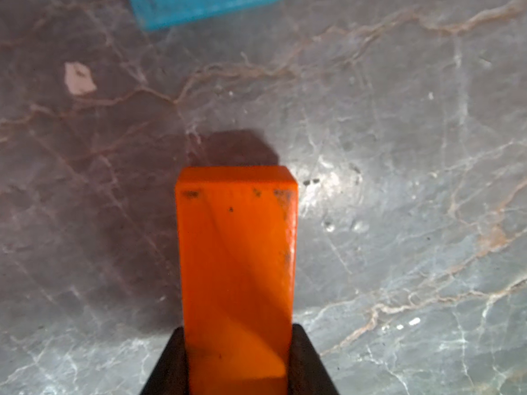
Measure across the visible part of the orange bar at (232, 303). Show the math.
Actual size ≈ 2.8 cm
Endpoints: (182, 303), (292, 303)
Size in the image = 292 - 182 = 110 px
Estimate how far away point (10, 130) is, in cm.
7.3
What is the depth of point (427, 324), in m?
0.117
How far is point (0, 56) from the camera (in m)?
0.067
